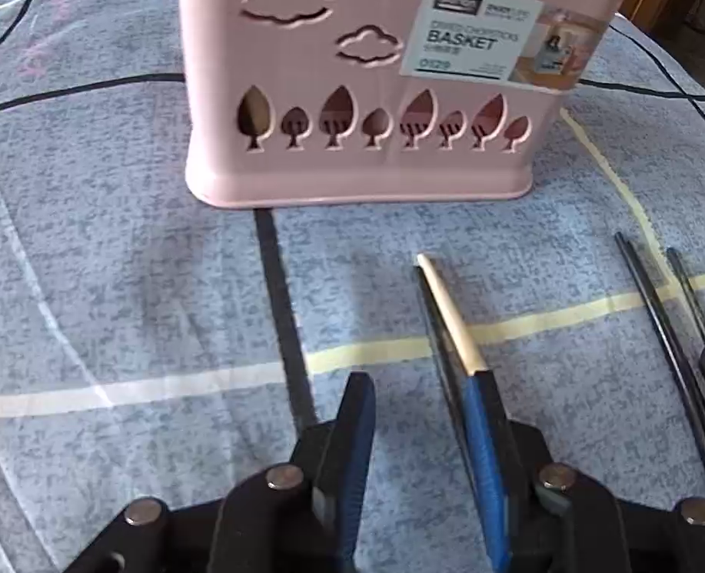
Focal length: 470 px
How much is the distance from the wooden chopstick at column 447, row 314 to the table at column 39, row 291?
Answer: Roughly 0.140 m in a straight line.
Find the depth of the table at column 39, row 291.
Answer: 0.137 m or so.
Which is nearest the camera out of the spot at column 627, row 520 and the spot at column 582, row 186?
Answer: I'd say the spot at column 627, row 520.
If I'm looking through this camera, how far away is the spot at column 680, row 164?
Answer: Around 0.230 m.
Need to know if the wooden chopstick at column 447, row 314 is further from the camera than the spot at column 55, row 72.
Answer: No
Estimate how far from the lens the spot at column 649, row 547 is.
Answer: Around 0.059 m.
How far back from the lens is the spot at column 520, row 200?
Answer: 0.193 m or so.
